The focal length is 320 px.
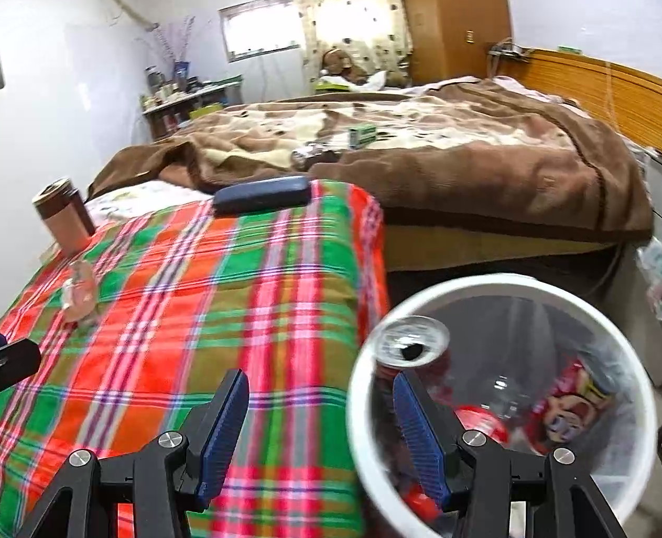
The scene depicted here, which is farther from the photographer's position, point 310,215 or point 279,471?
point 310,215

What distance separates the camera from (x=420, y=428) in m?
0.082

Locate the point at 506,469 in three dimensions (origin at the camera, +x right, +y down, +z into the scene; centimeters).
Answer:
(4.4, 4.7, 5.9)

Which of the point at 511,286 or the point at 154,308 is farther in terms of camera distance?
the point at 154,308

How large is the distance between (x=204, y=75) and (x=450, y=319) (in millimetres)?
2887

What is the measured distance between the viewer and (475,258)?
718mm

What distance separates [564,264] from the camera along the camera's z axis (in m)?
0.764

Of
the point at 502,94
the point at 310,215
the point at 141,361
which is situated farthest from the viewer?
the point at 502,94

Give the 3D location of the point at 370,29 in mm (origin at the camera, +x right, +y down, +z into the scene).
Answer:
(346, -1979, 2107)

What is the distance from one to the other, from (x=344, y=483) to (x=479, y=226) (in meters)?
0.645

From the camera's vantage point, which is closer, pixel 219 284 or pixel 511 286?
pixel 511 286

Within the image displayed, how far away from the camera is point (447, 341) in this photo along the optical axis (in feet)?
0.603

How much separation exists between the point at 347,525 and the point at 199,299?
0.792ft

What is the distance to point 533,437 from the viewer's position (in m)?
0.206

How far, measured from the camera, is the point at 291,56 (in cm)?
227.3

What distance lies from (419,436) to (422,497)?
0.500 feet

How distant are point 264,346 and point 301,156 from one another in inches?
25.73

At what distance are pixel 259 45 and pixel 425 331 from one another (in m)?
2.871

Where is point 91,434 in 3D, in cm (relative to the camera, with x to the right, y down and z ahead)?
(-19.1, 12.7, 17.9)

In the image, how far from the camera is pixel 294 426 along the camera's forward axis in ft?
0.602

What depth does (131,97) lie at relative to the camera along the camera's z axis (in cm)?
184.5

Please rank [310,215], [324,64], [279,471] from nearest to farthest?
[279,471]
[310,215]
[324,64]

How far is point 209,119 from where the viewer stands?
148.0 centimetres
